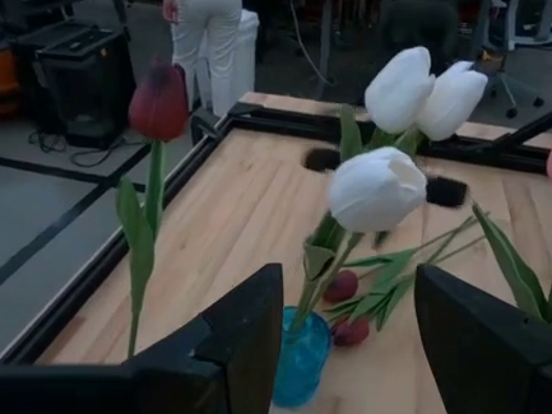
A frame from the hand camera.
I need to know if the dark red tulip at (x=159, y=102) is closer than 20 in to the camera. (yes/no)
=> yes
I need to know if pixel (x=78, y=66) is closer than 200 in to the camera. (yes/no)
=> yes
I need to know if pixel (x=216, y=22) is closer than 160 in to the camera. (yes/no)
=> yes
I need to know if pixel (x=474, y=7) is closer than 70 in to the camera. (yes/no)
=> no
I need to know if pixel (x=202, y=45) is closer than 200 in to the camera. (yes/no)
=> yes
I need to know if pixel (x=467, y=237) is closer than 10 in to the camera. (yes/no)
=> no
